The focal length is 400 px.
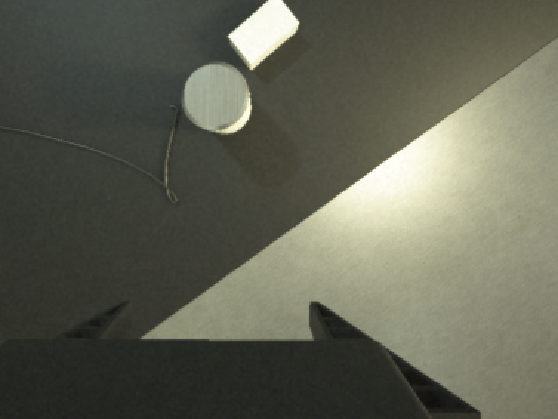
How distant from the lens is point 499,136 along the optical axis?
4.395 ft

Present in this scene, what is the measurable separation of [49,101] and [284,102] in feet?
0.977

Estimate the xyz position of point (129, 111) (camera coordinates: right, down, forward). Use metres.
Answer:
(-0.190, -0.124, 0.482)

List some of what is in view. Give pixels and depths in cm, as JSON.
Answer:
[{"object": "can", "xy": [216, 96], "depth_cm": 36.9}, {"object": "block", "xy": [264, 31], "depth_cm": 44.1}]

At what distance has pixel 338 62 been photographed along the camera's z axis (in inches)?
19.25

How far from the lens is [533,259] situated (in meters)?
1.415

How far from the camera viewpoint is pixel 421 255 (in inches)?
54.72

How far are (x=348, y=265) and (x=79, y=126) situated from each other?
1064 millimetres

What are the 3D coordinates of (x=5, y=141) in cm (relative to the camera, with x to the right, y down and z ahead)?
(-35.2, -8.7, 47.9)

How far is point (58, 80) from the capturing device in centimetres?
47.1

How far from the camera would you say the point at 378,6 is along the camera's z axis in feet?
1.578

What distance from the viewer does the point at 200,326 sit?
138.6cm

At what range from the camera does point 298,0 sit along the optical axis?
0.474 metres
